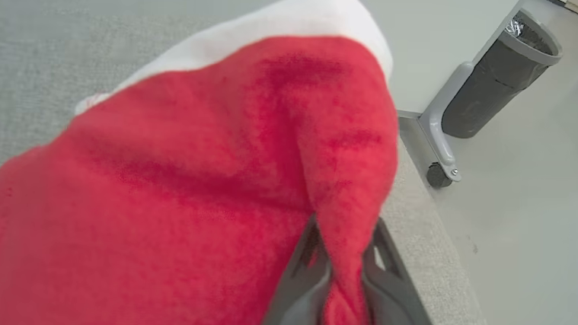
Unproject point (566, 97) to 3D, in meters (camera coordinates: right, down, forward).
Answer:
(1.360, -0.328, 1.707)

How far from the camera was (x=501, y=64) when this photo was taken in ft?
2.856

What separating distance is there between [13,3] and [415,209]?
0.306 meters

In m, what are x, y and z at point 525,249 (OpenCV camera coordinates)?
(0.669, 0.244, 0.976)

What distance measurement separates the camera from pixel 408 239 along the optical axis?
249 millimetres

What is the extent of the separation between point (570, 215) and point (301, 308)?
1.418 m

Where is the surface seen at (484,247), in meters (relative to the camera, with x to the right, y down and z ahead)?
(0.507, 0.220, 0.910)

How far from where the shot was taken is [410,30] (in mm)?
714

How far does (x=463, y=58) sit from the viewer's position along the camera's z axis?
78.8 centimetres

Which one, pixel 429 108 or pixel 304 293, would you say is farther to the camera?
pixel 429 108

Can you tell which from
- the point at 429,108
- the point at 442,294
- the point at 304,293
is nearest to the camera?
the point at 304,293

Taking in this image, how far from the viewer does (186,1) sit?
0.608 metres

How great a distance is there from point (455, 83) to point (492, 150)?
52.0 cm

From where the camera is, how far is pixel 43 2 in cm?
27.2

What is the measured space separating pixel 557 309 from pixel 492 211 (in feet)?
1.006

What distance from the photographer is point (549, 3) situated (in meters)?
2.656

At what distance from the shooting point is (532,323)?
0.797m

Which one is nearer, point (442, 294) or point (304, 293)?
point (304, 293)

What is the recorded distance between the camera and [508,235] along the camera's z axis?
3.236ft

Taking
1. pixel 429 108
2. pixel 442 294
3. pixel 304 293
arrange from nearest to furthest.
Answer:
pixel 304 293 < pixel 442 294 < pixel 429 108

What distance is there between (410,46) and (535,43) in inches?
16.39

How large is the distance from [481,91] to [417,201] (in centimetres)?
80.4
